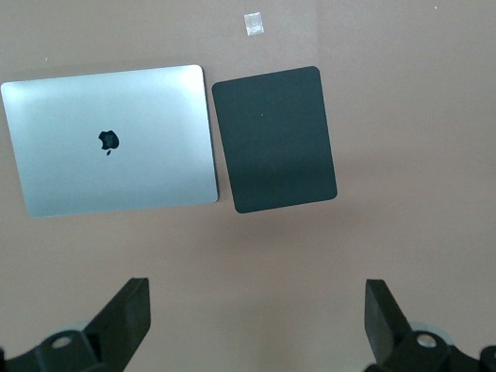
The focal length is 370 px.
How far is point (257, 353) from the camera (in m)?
0.626
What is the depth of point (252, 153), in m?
0.564
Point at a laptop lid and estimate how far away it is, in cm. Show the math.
Location: (107, 141)
Edges: (14, 151), (209, 133)
Span in pixels = √((209 − 14)² + (151 − 133)²) = 196 px
Actual span ≈ 30.3 cm
Distance from the camera = focal length × actual span ÷ span in pixels = 370 × 30.3 ÷ 196 = 57.2 cm
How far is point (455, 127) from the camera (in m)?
0.558
